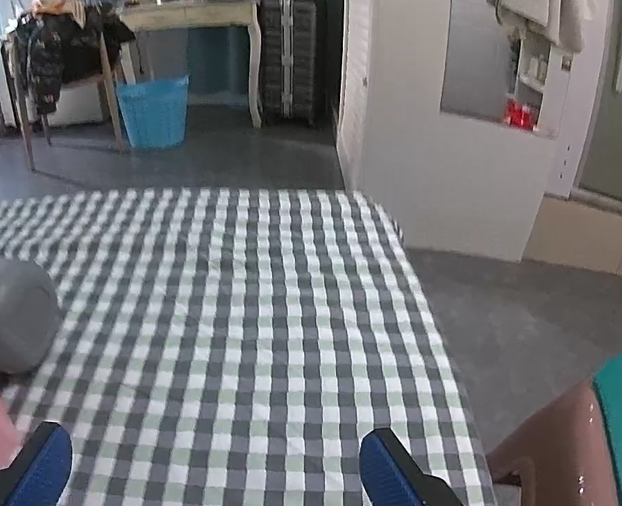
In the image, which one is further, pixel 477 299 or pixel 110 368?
pixel 477 299

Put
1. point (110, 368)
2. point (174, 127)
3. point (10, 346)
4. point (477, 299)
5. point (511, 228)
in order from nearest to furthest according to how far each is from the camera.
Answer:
point (10, 346)
point (110, 368)
point (477, 299)
point (511, 228)
point (174, 127)

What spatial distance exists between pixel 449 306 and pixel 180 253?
0.978 meters

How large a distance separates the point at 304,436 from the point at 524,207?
50.79 inches

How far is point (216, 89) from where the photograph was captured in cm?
251.7

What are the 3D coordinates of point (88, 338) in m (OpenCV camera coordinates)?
(-0.141, 0.053, 0.243)

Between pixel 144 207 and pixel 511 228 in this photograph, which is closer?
pixel 144 207

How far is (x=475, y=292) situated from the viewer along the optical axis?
48.35 inches

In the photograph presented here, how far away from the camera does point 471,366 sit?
0.981m

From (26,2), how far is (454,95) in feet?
9.157

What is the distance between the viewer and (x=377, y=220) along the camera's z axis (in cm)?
40.2

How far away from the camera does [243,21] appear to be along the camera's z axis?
1.950 m

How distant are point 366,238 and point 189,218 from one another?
15.6 centimetres

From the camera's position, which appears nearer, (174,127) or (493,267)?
(493,267)

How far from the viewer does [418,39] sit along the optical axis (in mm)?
997

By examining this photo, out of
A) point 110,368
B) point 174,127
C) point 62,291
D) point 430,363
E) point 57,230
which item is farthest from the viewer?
point 174,127

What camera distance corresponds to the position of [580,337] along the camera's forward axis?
1.114 metres

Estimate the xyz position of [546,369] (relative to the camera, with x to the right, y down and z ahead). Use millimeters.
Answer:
(646, 275, 994)

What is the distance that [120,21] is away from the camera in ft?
5.377

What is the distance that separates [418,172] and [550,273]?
0.646 meters

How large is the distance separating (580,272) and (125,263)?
1.628m

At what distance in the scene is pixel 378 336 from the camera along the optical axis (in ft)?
0.900

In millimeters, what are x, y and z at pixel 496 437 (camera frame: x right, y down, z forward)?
(424, 375, 815)
